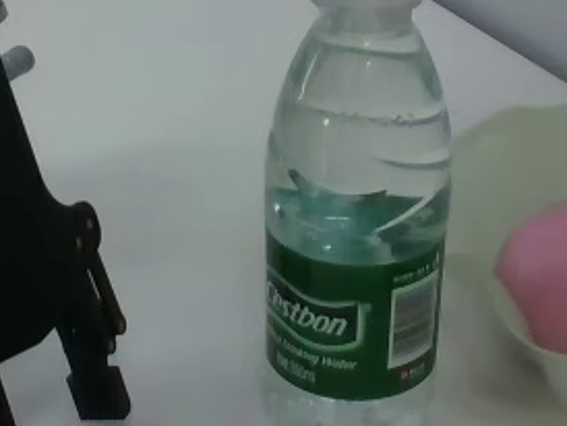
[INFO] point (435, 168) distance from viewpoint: 0.39 metres.
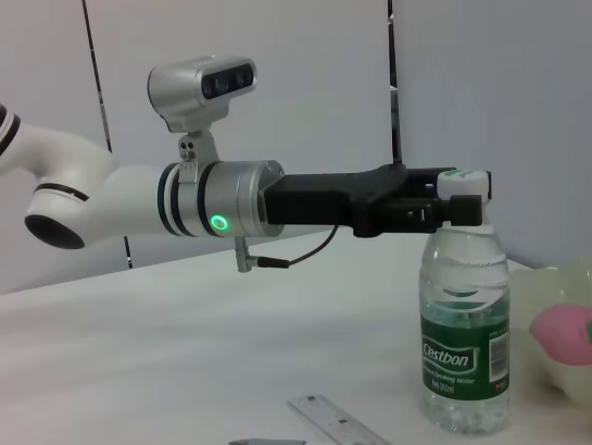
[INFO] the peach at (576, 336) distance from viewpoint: 0.48 metres.
